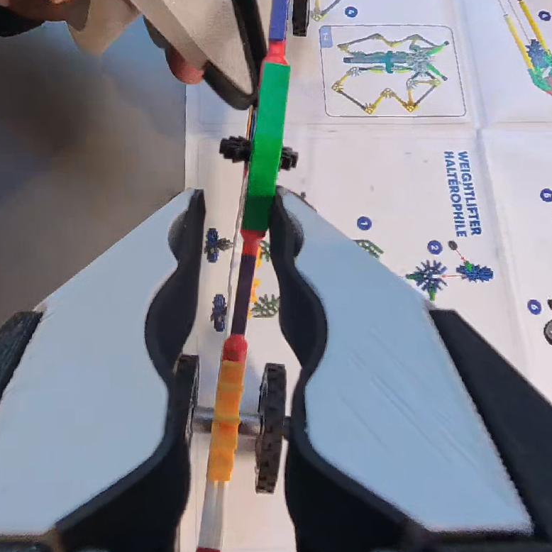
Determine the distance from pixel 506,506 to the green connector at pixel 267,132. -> 9.1 cm.
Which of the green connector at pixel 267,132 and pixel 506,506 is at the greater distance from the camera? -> The green connector at pixel 267,132.
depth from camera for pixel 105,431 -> 7.4 cm.
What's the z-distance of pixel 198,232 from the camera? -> 12.4 cm.
